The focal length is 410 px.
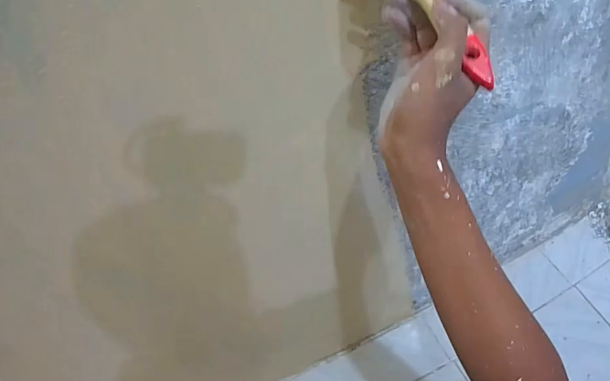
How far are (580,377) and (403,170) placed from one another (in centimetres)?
58.6

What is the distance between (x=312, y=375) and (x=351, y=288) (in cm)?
23.3

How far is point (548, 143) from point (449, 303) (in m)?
0.41

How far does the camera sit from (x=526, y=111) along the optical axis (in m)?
0.51

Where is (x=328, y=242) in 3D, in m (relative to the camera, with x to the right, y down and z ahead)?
(0.030, 0.067, 0.538)

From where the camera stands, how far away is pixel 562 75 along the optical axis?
483mm

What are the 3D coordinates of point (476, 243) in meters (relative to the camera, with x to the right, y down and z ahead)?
(0.127, 0.040, 0.286)

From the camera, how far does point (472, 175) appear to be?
0.56m

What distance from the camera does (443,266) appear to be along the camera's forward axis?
298mm

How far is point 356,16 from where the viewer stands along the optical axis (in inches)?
14.15

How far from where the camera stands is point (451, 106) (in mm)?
269

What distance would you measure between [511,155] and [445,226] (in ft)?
1.13

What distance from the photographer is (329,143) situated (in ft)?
1.45

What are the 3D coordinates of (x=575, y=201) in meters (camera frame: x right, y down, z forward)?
(0.554, 0.021, 0.718)

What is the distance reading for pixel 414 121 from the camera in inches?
10.82

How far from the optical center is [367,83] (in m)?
0.41
